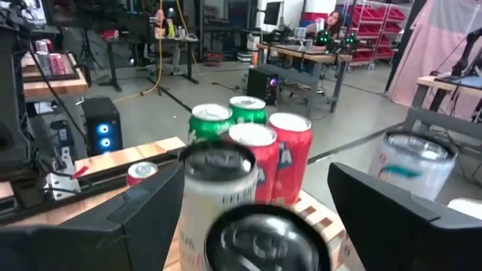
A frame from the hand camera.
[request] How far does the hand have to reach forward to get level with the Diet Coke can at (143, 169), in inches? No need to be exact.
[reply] Estimated 13 in.
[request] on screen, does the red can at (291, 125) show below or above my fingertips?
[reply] The red can at (291, 125) appears above the fingertips in the picture.
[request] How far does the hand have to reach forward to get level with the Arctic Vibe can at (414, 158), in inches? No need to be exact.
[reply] Estimated 3 in.
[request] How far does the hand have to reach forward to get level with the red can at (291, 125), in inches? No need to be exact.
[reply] Estimated 8 in.
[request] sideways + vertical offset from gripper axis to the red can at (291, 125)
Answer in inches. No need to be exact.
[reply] The in-plane displacement from the gripper axis to the red can at (291, 125) amounts to 2 in to the right and 2 in down.
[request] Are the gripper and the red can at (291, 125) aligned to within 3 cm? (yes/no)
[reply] no
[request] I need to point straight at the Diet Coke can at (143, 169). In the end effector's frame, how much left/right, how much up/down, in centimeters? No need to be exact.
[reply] Go 20 cm to the left and 18 cm down.
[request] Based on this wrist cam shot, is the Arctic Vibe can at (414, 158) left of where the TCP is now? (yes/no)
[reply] no
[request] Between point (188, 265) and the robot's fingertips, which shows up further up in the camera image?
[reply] In the camera image, the robot's fingertips appear further up.
